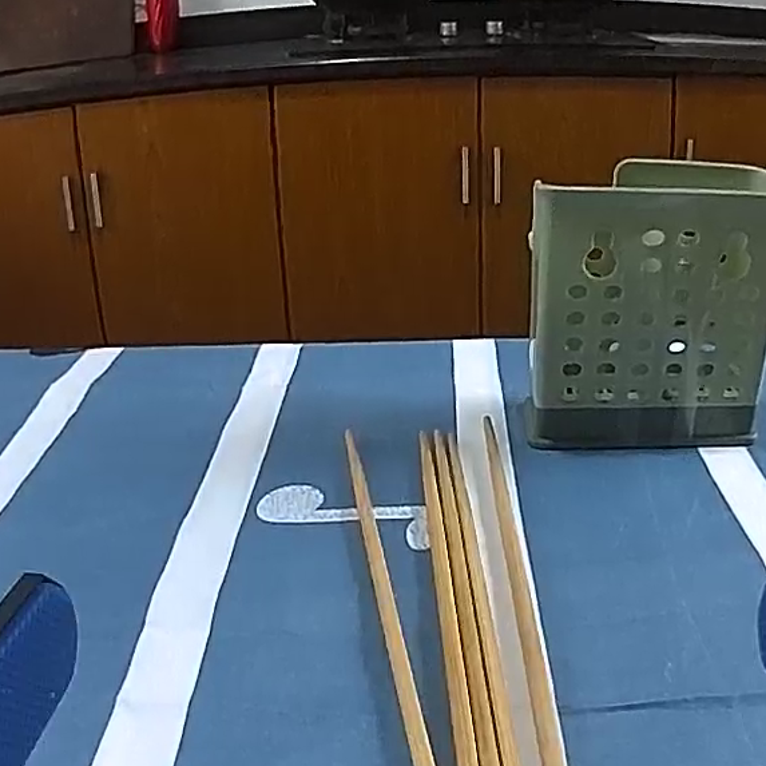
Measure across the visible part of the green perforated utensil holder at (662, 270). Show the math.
Real size ≈ 15.5 cm
Opposite edges: (660, 445), (666, 160)
Size in pixels = √((666 - 660)² + (445 - 160)²) = 285 px
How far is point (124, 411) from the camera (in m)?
0.482
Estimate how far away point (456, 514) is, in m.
0.378
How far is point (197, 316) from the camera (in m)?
1.589
